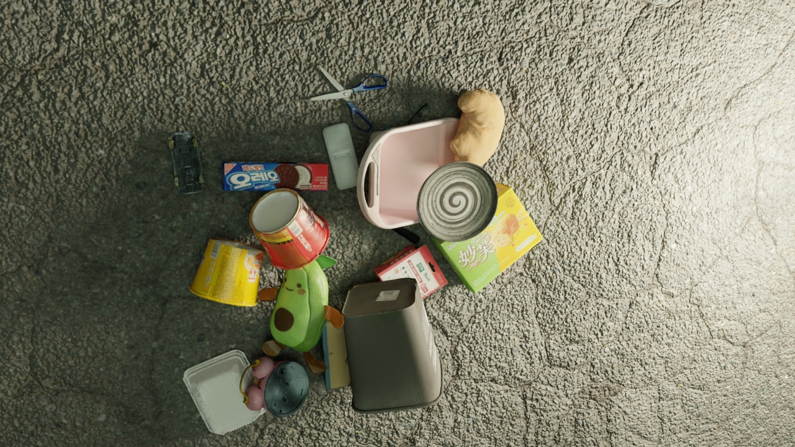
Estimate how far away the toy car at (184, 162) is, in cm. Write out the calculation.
Opposite edges: (181, 131), (190, 194)
Physical size ≈ 12.2 cm
Apparent size = √((190 − 181)² + (194 − 131)²) = 64 px
Focal length ≈ 570 px
Depth = focal length × physical size ÷ apparent size = 570 × 12.2 ÷ 64 = 108.7 cm
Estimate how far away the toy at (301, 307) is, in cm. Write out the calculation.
Opposite edges: (320, 255), (319, 372)
Physical size ≈ 24.1 cm
Apparent size = √((320 − 319)² + (372 − 255)²) = 117 px
Depth = focal length × physical size ÷ apparent size = 570 × 24.1 ÷ 117 = 117.4 cm
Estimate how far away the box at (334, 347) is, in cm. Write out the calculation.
Opposite edges: (331, 306), (338, 388)
Physical size ≈ 18.1 cm
Apparent size = √((338 − 331)² + (388 − 306)²) = 82 px
Depth = focal length × physical size ÷ apparent size = 570 × 18.1 ÷ 82 = 125.8 cm
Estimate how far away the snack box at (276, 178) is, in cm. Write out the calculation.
Opposite edges: (223, 176), (328, 176)
Physical size ≈ 21.0 cm
Apparent size = 328 − 223 = 105 px
Depth = focal length × physical size ÷ apparent size = 570 × 21.0 ÷ 105 = 114.0 cm
